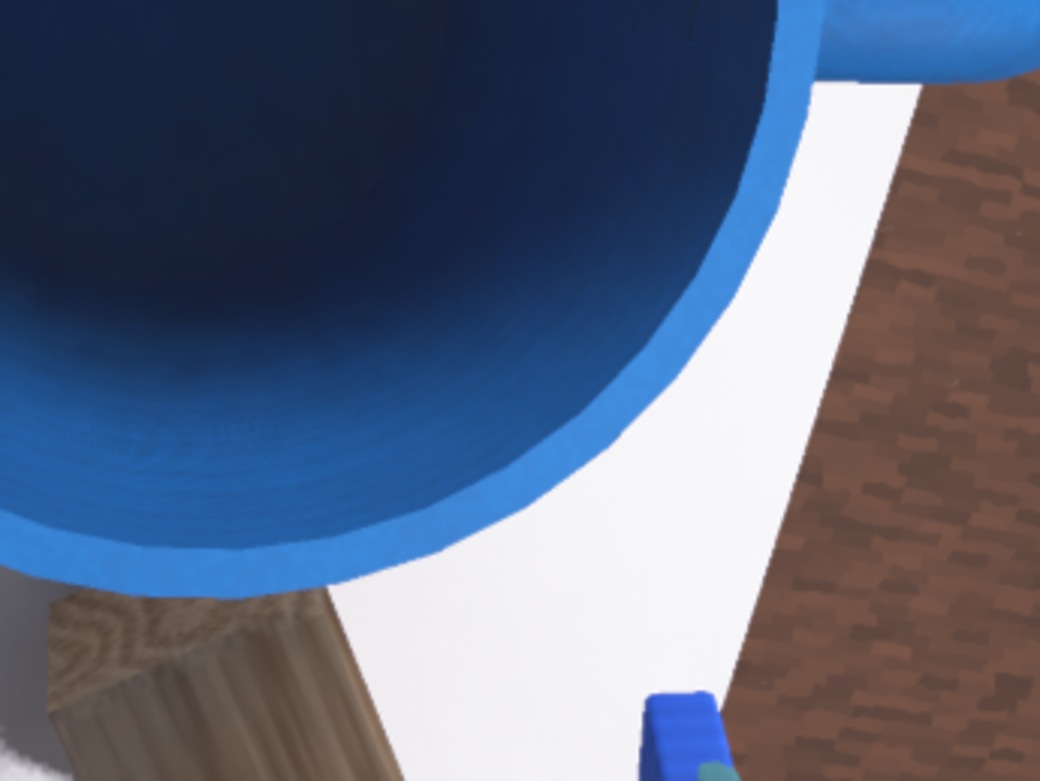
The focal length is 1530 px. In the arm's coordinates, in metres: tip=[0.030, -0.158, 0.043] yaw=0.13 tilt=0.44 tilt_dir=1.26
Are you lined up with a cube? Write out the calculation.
Cube: pixel (212, 689)
Going straight down, the gripper lands at: (293, 735)
Offset right in the image ≈ -0.008 m
Offset up in the image ≈ 0.006 m
Image right, in the arm's axes = (cos(yaw), sin(yaw)) = (cos(0.13), sin(0.13)) = (0.992, 0.130)
Image up, in the arm's axes = (-sin(yaw), cos(yaw)) = (-0.130, 0.992)
Move = offset right · image right + offset up · image up = -0.008 · (0.992, 0.130) + 0.006 · (-0.130, 0.992) = (-0.009, 0.005) m
Goal = tip + move = (0.030, -0.158) + (-0.009, 0.005) = (0.021, -0.153) m
Distance to move = √((-0.009)² + 0.005²) = 0.010 m
Lined up (within 0.02 m)? 0.010 < 0.02, so yes
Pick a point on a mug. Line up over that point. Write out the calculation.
Mug: pixel (218, 91)
Going straight down, the gripper lands at: (293, 735)
Offset right in the image ≈ -0.001 m
Offset up in the image ≈ 0.063 m
Image right, in the arm's axes = (cos(yaw), sin(yaw)) = (cos(0.13), sin(0.13)) = (0.992, 0.130)
Image up, in the arm's axes = (-sin(yaw), cos(yaw)) = (-0.130, 0.992)
Move = offset right · image right + offset up · image up = -0.001 · (0.992, 0.130) + 0.063 · (-0.130, 0.992) = (-0.009, 0.062) m
Goal = tip + move = (0.030, -0.158) + (-0.009, 0.062) = (0.021, -0.096) m
Distance to move = √((-0.009)² + 0.062²) = 0.063 m
Already lined up (within 0.02 m)? 0.063 ≥ 0.02, so no
